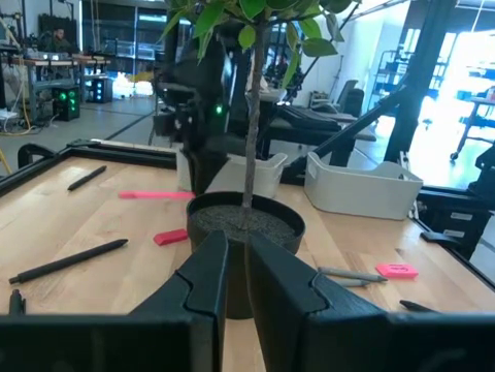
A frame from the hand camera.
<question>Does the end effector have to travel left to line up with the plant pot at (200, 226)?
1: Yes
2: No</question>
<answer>1</answer>
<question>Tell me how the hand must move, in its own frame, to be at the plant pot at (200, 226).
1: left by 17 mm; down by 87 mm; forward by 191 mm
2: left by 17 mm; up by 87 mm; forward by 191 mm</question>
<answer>1</answer>
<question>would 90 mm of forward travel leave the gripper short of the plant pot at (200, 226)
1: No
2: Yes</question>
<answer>2</answer>
